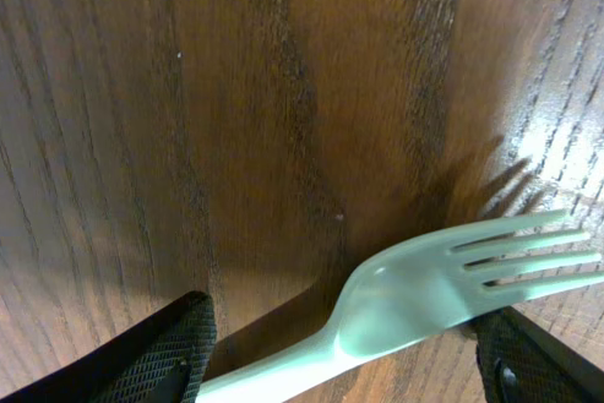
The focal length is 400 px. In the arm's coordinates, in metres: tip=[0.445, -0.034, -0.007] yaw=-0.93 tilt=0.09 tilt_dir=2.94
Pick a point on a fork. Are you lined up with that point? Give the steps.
Fork: at (424, 287)
Where the gripper would land: (342, 326)
Error right in the picture ≈ 0.017 m
Error up in the picture ≈ 0.015 m
Picture right, in the arm's axes = (cos(yaw), sin(yaw)) = (cos(-0.93), sin(-0.93)) = (0.598, -0.802)
Picture up, in the arm's axes = (-sin(yaw), cos(yaw)) = (0.802, 0.598)
Move = error right · picture right + error up · picture up = 0.017 · (0.598, -0.802) + 0.015 · (0.802, 0.598) = (0.022, -0.005) m
New position = tip + move = (0.445, -0.034) + (0.022, -0.005) = (0.467, -0.039) m
Distance to move = √(0.022² + (-0.005)²) = 0.023 m
Lined up (within 0.02 m)? 0.023 ≥ 0.02, so no
